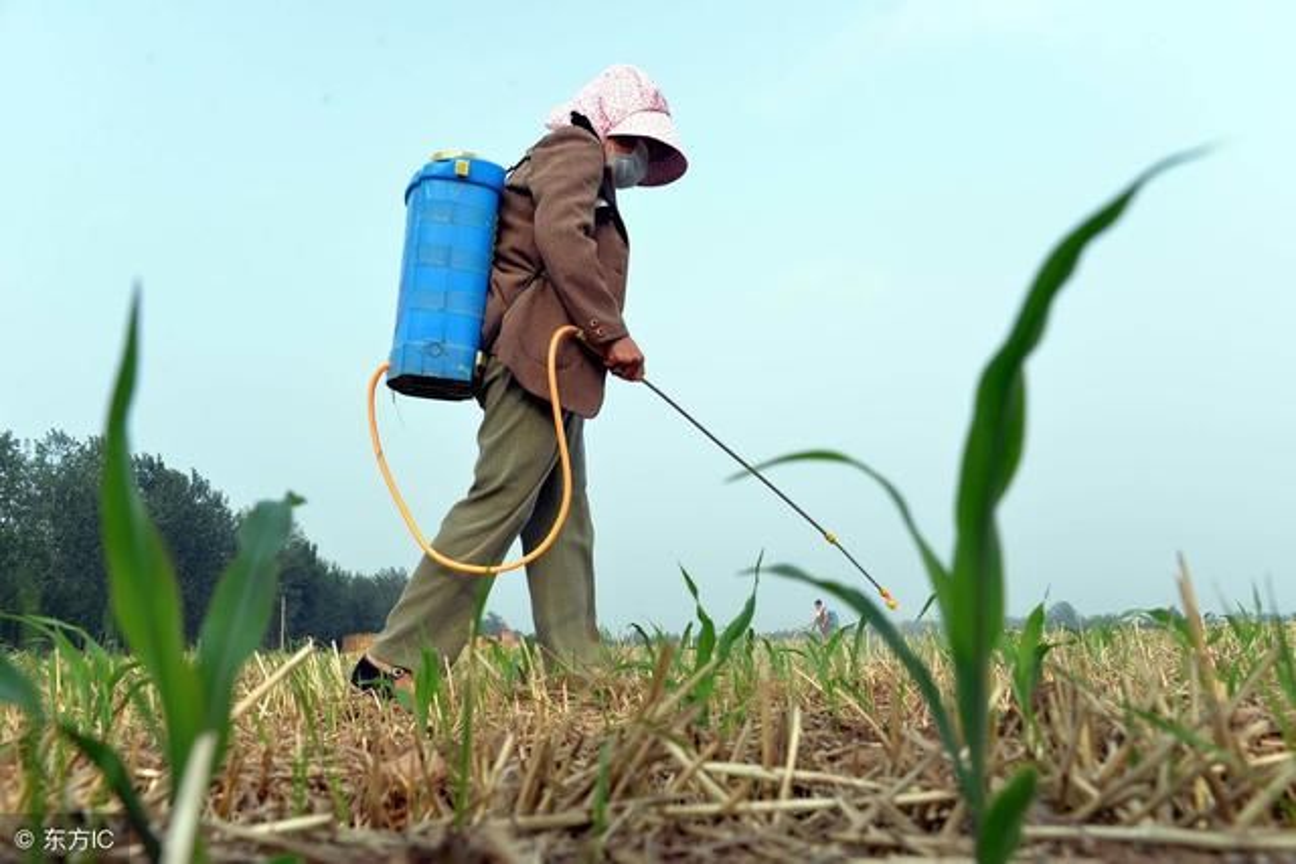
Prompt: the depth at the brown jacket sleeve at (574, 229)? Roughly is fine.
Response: 390 cm

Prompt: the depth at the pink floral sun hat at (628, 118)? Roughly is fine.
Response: 415 cm

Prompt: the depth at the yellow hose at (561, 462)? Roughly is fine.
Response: 398 cm

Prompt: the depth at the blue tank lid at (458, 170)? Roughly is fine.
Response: 391 cm

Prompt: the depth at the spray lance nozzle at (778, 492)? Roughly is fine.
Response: 466 cm

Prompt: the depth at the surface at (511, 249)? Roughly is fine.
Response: 404 cm

